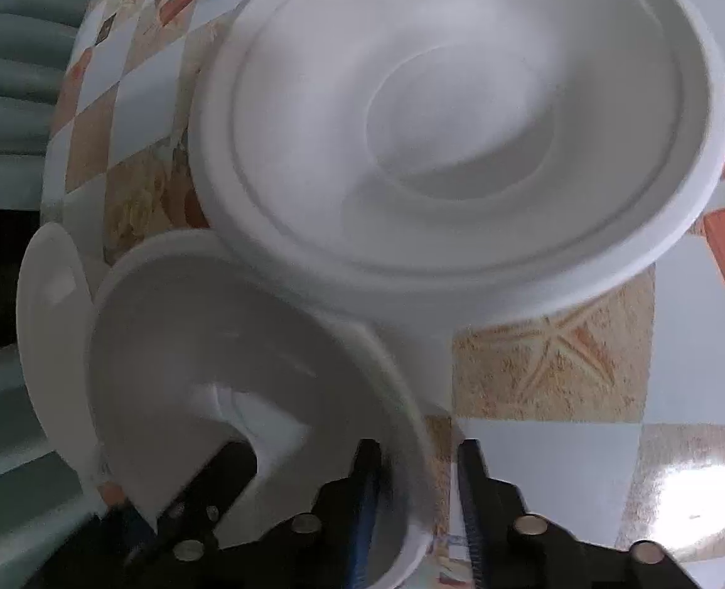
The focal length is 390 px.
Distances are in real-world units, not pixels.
* **distance from the spot at (572, 480) to the spot at (434, 343):** 6.5 centimetres
* **camera-to-spot at (596, 63) distance:** 8.7 centimetres
* **the spot at (596, 63) distance from the spot at (314, 310):** 11.1 centimetres
* **camera-to-spot at (572, 480) distance:** 9.9 centimetres
* **camera range to the spot at (624, 360):** 9.2 centimetres
* **camera depth of the spot at (314, 310):** 8.9 centimetres
* **the spot at (434, 343) camera distance:** 11.7 centimetres
* **d(the spot at (624, 360), the spot at (418, 468)):** 6.8 centimetres
